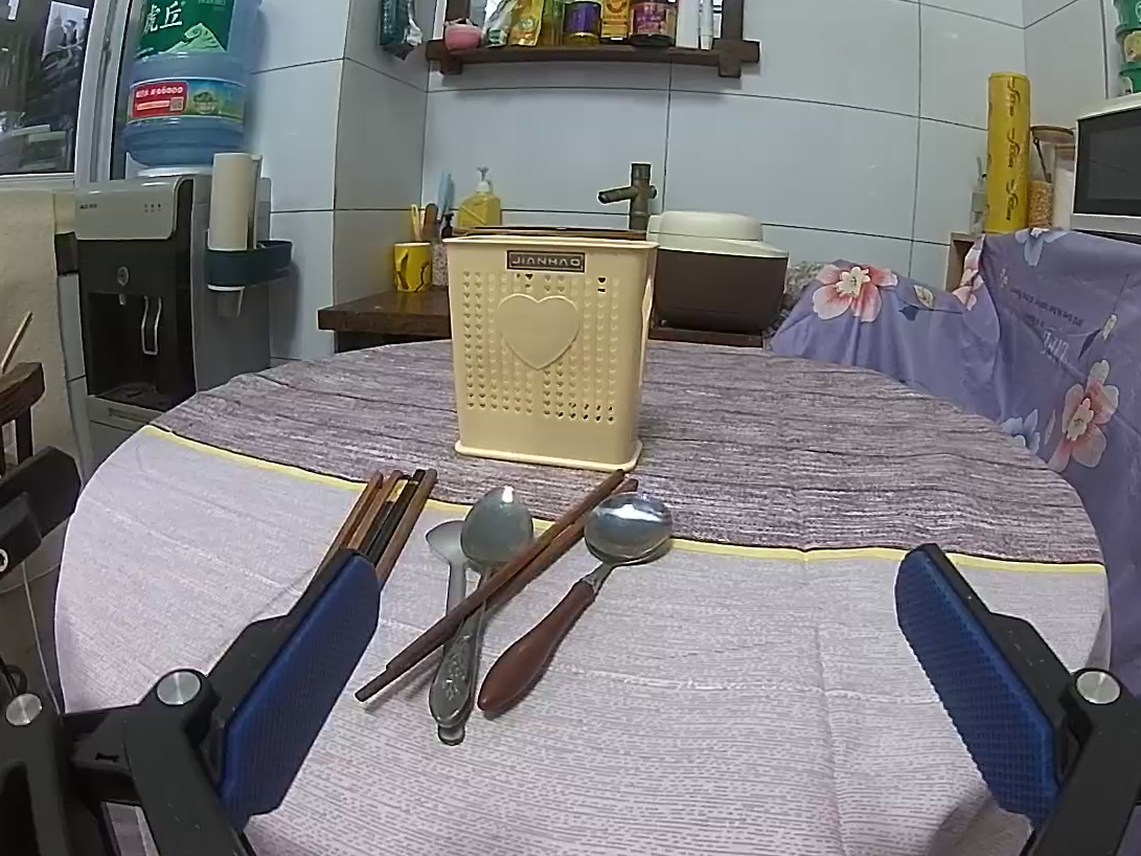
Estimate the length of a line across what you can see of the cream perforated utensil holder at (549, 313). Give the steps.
True size ~ 13.2 cm
Edge pixels: (453, 341), (643, 356)
Apparent size = sqrt((643 - 453)**2 + (356 - 341)**2) = 191 px
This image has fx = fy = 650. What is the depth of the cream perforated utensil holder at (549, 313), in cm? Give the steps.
Depth = focal length * true size / apparent size = 650 * 13.2 / 191 = 44.9 cm
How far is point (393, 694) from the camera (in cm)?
21.0
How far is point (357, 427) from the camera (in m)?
0.49
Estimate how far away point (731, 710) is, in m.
0.21
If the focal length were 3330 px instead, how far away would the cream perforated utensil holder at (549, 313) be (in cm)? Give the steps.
Depth = focal length * true size / apparent size = 3330 * 13.2 / 191 = 230.1 cm
